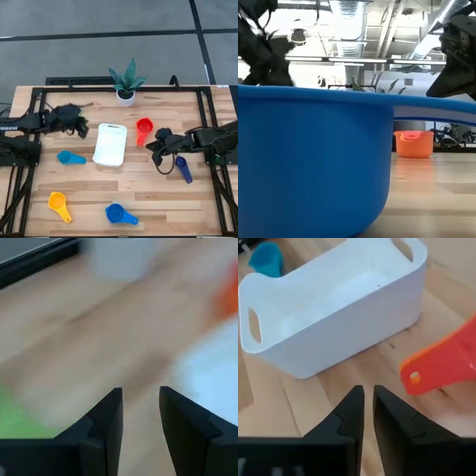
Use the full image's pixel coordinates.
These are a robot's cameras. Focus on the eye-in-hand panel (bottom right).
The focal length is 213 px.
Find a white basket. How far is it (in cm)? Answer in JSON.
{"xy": [352, 324], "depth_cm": 20.5}
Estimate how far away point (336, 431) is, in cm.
6.0
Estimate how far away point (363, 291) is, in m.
0.300
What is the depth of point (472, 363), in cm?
14.6
